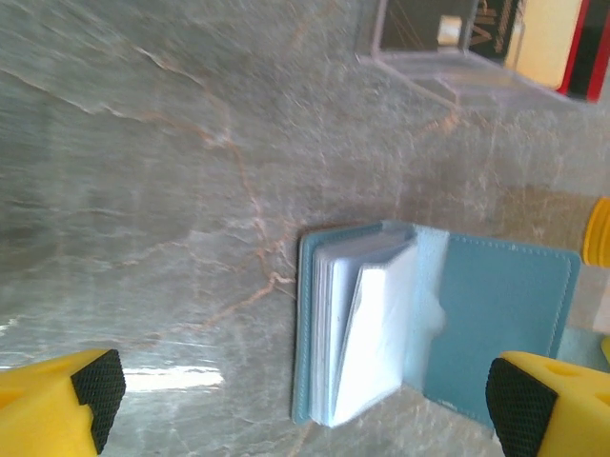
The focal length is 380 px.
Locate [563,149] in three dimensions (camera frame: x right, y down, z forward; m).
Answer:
(0.260, -0.079, 0.366)

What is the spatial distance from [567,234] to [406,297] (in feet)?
1.090

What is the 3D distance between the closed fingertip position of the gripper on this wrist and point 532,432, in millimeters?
50

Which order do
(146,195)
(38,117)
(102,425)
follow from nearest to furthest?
(102,425) < (38,117) < (146,195)

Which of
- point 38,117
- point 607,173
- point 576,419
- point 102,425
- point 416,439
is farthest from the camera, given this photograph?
point 607,173

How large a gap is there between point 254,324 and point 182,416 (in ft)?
0.156

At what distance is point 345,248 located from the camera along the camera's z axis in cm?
18.0

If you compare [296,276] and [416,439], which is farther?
[416,439]

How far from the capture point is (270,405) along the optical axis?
0.187 meters

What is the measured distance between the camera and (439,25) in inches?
6.31

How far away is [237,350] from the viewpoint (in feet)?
0.550

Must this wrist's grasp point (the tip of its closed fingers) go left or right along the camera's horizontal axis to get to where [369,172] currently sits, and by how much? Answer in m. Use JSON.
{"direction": "right", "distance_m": 0.035}

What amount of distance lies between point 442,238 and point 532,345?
0.217 feet

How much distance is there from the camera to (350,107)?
0.592 ft

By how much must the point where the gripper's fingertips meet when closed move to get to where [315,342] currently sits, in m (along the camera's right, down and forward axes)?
(0.006, 0.020, 0.089)

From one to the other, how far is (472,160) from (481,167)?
0.053ft

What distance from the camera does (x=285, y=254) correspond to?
17.4cm

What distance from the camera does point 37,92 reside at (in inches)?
4.17

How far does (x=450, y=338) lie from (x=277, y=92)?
0.155m

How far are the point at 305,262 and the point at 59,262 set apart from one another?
0.325 feet

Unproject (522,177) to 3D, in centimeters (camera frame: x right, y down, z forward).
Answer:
(19.1, -4.5, 31.9)

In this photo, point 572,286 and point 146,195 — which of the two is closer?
point 146,195

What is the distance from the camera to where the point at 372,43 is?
0.176m

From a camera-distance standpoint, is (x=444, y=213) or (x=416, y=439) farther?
(x=416, y=439)

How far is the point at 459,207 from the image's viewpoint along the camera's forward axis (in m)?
0.263

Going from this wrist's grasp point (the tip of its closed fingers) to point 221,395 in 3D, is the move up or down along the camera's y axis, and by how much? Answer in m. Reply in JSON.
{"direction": "down", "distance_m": 0.040}

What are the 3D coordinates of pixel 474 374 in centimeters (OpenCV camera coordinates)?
(9.1, 7.6, 19.4)
